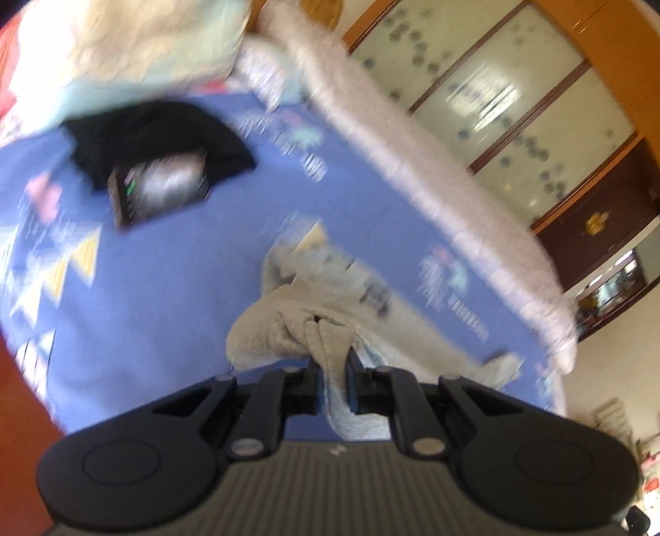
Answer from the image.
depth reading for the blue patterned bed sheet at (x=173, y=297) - 11.8 inches
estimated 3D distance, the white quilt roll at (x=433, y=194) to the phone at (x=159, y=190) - 31.8 inches
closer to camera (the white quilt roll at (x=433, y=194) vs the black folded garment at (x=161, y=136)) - The black folded garment
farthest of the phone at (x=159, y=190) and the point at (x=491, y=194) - The point at (x=491, y=194)
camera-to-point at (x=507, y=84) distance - 61.9 inches
